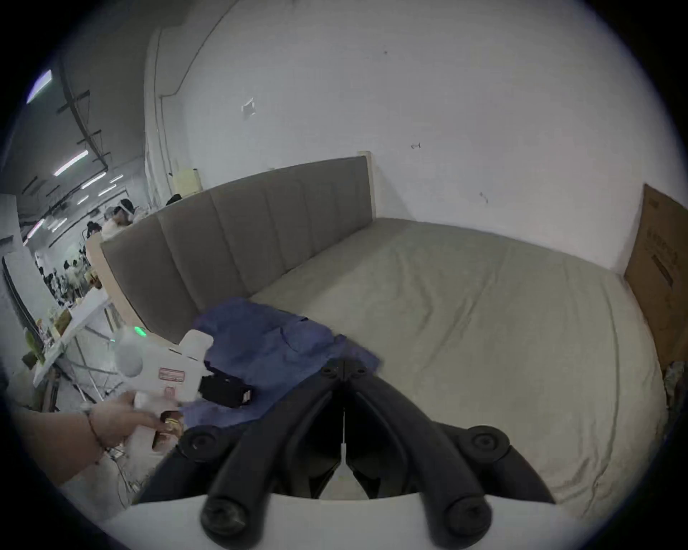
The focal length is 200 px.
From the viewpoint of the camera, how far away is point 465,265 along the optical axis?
0.587 metres

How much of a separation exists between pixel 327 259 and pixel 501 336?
607mm

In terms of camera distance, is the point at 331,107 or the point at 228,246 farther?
the point at 331,107

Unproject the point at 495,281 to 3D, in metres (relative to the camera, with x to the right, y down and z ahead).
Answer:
(0.447, 0.018, 0.495)

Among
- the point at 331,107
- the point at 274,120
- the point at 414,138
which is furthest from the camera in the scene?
the point at 274,120

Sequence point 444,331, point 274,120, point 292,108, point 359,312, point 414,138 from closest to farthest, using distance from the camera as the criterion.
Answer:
point 444,331
point 359,312
point 414,138
point 292,108
point 274,120

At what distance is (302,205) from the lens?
0.692m

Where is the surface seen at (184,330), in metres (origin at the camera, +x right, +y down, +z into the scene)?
(-0.453, 0.156, 0.447)

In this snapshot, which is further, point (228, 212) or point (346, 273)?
point (346, 273)

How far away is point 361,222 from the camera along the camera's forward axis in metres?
1.014

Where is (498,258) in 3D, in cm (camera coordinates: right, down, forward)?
(55.5, -6.0, 59.2)

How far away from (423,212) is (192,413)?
1166 mm

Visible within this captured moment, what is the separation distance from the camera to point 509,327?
0.353 meters

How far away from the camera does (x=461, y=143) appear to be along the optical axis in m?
0.670

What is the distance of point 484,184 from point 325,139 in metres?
0.927

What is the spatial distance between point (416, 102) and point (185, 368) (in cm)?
117.8

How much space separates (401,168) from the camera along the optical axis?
91.5 cm

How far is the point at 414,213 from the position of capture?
3.291 ft

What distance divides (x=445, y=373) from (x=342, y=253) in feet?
1.871

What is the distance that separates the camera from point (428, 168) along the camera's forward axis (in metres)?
0.832

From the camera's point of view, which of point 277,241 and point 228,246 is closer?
point 228,246

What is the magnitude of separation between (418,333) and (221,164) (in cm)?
275.2

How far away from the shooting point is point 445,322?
0.412m
